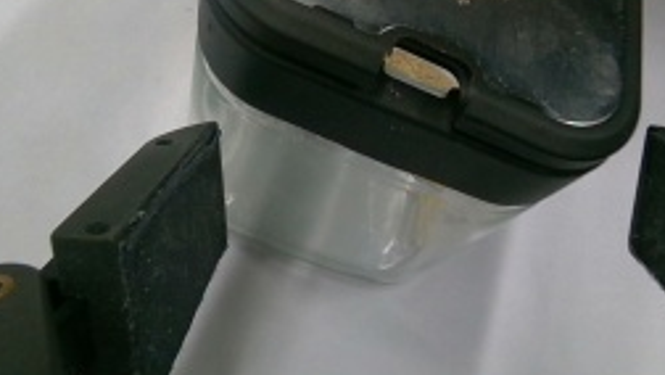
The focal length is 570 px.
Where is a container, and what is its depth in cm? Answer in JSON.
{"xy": [415, 83], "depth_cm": 8.7}
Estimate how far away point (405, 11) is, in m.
0.09
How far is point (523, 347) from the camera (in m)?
0.17
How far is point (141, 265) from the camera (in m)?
0.07
